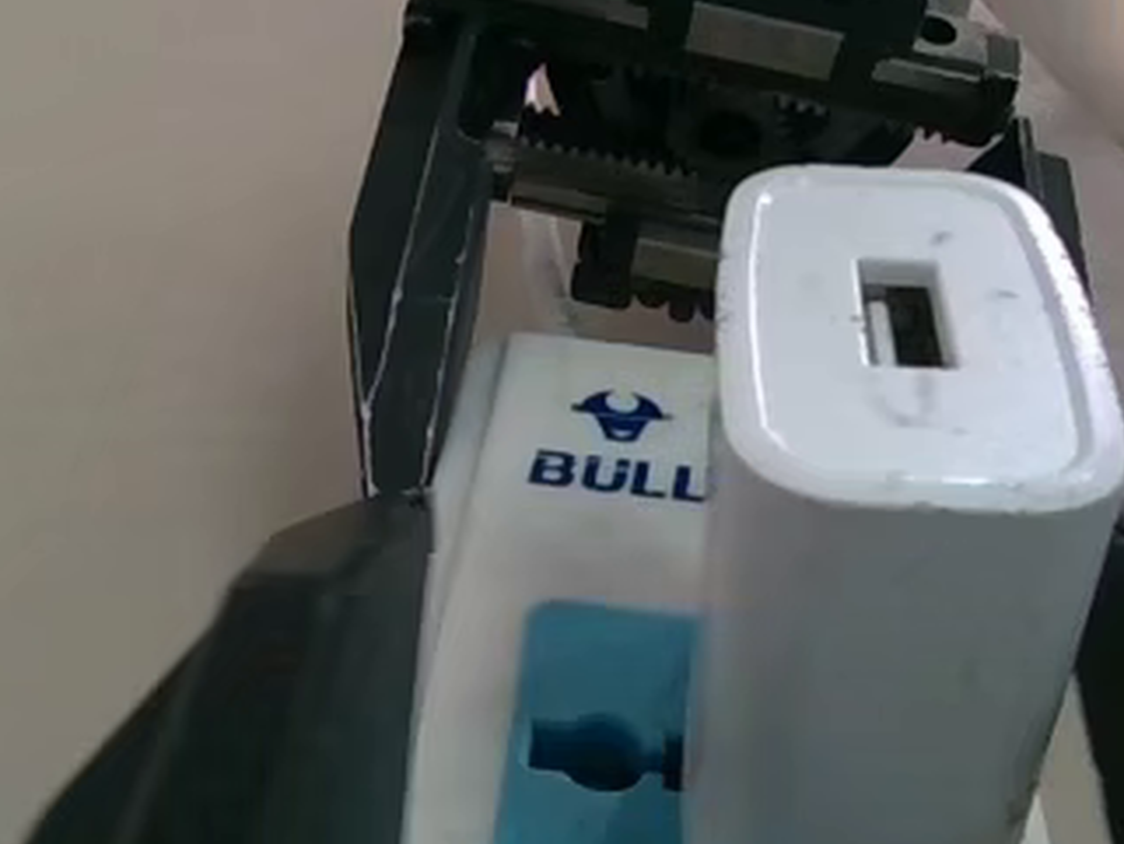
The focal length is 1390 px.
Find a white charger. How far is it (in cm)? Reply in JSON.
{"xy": [905, 607], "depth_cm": 7.9}
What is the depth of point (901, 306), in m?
0.094
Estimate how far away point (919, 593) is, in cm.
7.9
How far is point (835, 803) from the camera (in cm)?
8.8
